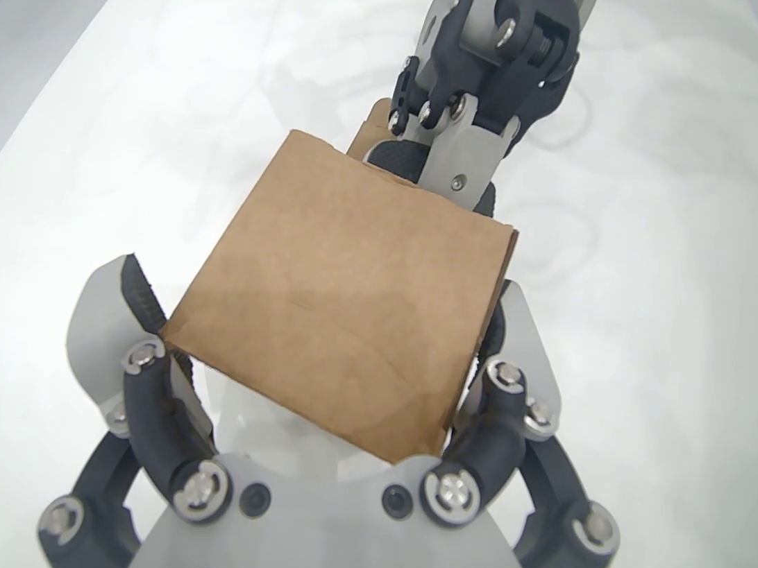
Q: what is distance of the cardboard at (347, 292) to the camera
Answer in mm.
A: 94
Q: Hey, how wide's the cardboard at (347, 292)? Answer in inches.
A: 3
